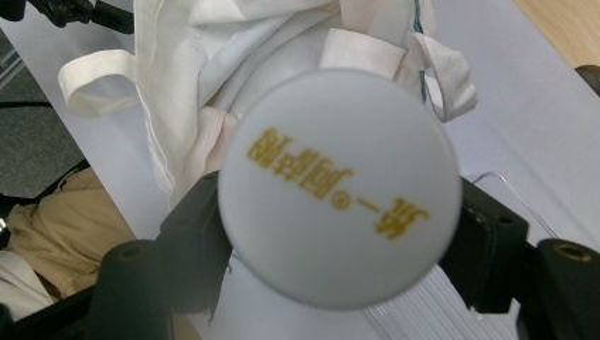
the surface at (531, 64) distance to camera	12.8 inches
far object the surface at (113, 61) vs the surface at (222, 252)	the surface at (113, 61)
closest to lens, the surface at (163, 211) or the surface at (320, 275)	the surface at (320, 275)
